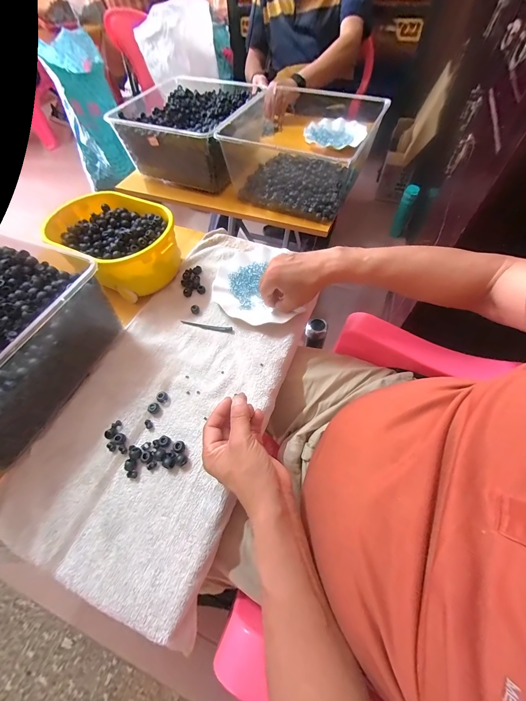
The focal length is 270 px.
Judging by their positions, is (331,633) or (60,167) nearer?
(331,633)

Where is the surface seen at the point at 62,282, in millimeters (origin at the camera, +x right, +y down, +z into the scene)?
(-281, -95, 375)

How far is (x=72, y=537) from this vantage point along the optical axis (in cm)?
31.9

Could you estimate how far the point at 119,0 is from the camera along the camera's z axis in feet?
4.182

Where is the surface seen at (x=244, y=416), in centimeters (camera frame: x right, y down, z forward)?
(-2.2, 7.6, 31.1)

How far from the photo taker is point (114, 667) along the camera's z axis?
0.620 m

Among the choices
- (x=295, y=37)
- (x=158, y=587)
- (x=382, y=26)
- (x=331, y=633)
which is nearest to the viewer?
(x=331, y=633)

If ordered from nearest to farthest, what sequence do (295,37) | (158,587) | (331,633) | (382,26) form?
(331,633), (158,587), (295,37), (382,26)

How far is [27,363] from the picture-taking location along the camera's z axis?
0.333 m

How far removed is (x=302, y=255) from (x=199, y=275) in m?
0.221

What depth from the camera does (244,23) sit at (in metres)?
1.222

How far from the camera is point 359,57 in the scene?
0.903 metres

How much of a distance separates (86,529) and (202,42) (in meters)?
1.584

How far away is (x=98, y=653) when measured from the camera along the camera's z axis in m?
0.640

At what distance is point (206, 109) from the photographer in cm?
71.4

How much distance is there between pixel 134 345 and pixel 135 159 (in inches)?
22.27

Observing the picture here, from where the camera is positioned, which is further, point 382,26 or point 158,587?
point 382,26

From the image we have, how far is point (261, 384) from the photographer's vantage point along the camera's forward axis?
0.406 m

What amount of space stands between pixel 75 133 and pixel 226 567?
1779 mm

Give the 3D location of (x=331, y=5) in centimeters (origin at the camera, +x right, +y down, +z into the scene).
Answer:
(22.4, -112.7, 87.7)

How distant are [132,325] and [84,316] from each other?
0.319 ft

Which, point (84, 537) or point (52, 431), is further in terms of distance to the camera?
point (52, 431)

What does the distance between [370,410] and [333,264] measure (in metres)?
0.207
